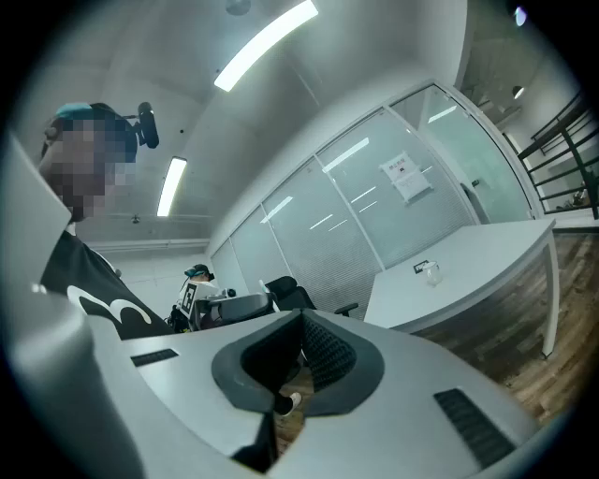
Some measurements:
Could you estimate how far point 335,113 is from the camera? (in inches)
about 60.7 inches

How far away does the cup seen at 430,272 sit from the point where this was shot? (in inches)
about 20.2 inches

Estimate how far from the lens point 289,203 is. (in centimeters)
about 191.6 centimeters

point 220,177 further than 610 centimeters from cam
no

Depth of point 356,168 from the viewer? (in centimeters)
about 147.0 centimeters

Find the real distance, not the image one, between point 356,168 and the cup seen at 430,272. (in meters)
about 1.356 meters

